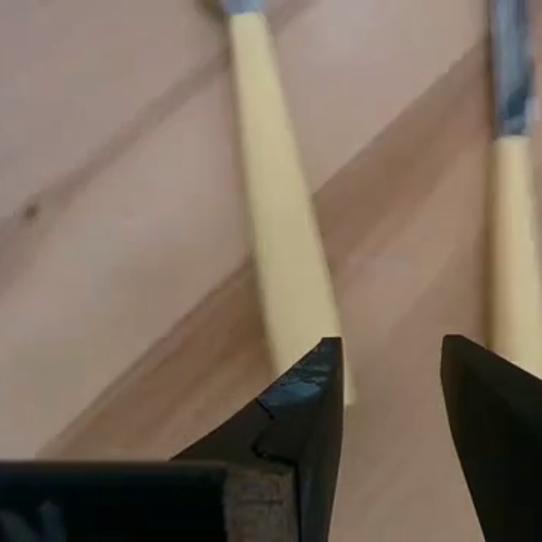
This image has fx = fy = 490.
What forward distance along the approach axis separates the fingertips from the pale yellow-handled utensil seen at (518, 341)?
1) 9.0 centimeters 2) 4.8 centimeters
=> 2
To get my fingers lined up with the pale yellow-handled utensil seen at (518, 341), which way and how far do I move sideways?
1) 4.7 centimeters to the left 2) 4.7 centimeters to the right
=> 2
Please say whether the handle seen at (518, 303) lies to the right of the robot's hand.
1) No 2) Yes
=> 2
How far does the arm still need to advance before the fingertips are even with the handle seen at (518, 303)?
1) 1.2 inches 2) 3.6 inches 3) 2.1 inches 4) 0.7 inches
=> 3
